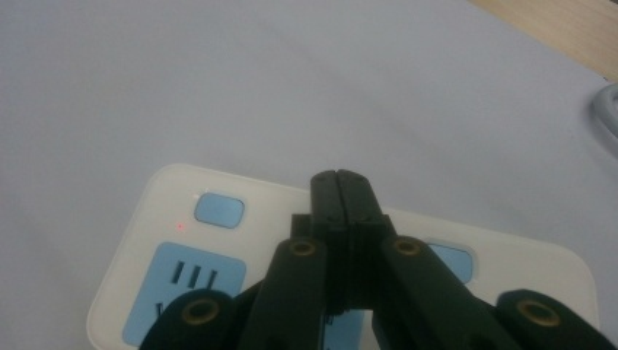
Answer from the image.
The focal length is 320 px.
How do pixel [136, 282] and pixel [433, 145] compare, which is closer to the camera? Use a full sentence. Comparing pixel [136, 282] and pixel [433, 145], the smaller distance from the camera belongs to pixel [136, 282].
How far is pixel [398, 171] from me, looking through this camera (centimeters)? Use a full sentence. Relative to the camera, pixel [398, 171] sits at a depth of 15.9cm.
Could you estimate how far pixel [452, 216] is from the camera (centimeters)? Use a full sentence. Pixel [452, 216] has a depth from the camera of 14.9cm.
How far from the camera would you say pixel [526, 111] is (centimeters)? Use a full sentence. From the lens, pixel [526, 111] is about 17.2cm away.
How far into the scene is pixel [379, 115], counting from the camera (centimeters)? Use a full sentence. Relative to the camera, pixel [379, 115] sits at a depth of 17.1cm.
